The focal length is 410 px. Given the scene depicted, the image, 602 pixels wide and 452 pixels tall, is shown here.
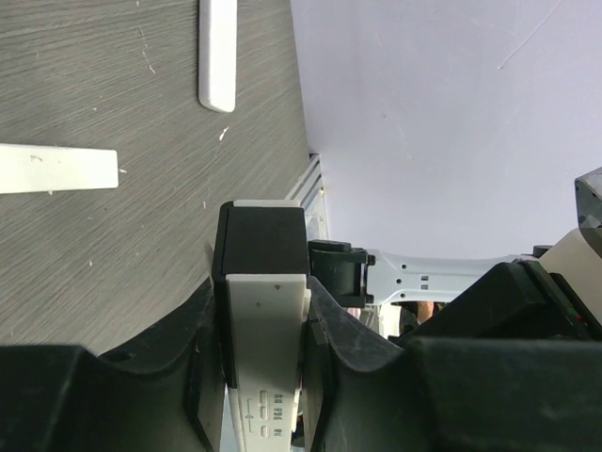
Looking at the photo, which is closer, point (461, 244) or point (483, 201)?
point (483, 201)

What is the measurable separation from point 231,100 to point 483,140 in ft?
1.483

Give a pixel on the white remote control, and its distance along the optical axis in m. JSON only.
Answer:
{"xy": [266, 350], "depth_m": 0.116}

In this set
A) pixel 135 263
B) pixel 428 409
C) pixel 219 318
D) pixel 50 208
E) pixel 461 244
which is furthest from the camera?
pixel 461 244

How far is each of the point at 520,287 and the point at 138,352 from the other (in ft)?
0.498

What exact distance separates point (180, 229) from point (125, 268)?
0.260 ft

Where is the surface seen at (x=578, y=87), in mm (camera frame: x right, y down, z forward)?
(399, -201, 617)

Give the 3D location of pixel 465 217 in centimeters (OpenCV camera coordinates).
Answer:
(30.0, -1.5, 77.2)

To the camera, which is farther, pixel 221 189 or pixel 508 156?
pixel 508 156

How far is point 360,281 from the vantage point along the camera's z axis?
1.621 feet

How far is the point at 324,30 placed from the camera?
659 millimetres

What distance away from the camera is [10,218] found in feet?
0.746

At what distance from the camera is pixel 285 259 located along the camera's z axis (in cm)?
10.3

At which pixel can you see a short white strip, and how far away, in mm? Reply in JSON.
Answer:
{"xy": [217, 52], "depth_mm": 409}

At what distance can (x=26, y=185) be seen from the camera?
9.23 inches

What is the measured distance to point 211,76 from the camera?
401 millimetres

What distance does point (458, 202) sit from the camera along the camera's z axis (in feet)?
2.498

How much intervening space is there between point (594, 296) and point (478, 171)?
1.959 feet

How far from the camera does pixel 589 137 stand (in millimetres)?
646
